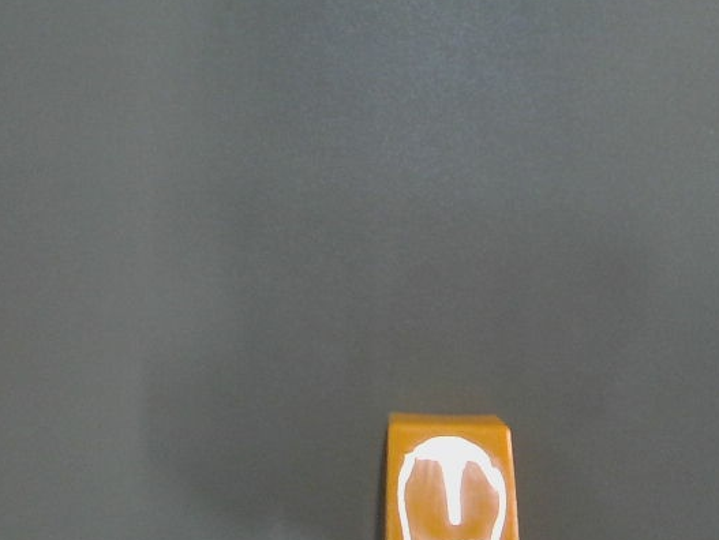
The spot at (547,413) is at a depth of 17.6 cm.
The spot at (167,288) sits 18.4 cm from the camera.
The camera is separated from the spot at (689,141) by 18.0 cm.
The depth of the spot at (32,134) is 18.9 cm.
The spot at (29,352) has a depth from the camera of 18.4 cm.
